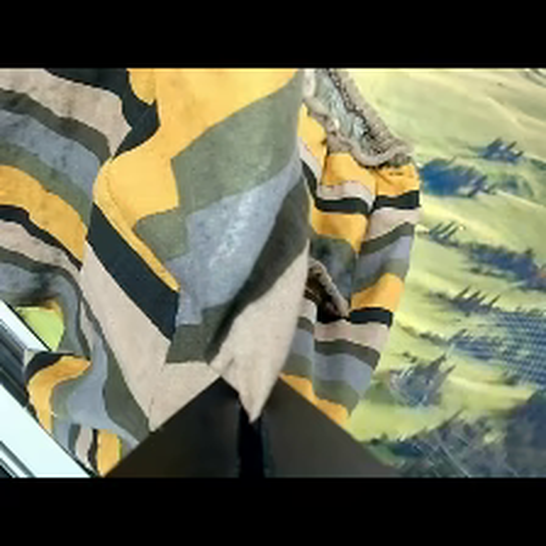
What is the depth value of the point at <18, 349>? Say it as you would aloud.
Seventeen inches
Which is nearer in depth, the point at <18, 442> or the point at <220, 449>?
The point at <220, 449>
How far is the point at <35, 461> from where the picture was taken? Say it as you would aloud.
Seventeen inches
